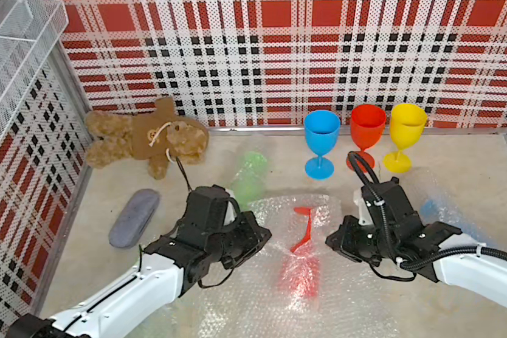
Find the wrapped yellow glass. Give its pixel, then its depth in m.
(405, 134), 1.053 m
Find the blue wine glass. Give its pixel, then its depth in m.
(319, 168), 1.146 m
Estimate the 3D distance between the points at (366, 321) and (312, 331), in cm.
10.7
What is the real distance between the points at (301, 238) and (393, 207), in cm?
26.1
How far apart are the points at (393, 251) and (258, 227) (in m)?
0.28
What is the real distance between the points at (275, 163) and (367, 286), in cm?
40.9
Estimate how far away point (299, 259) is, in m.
0.84
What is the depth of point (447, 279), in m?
0.62
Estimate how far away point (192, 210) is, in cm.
67.5
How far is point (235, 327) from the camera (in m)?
0.85
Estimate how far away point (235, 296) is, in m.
0.88
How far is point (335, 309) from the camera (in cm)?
88.8
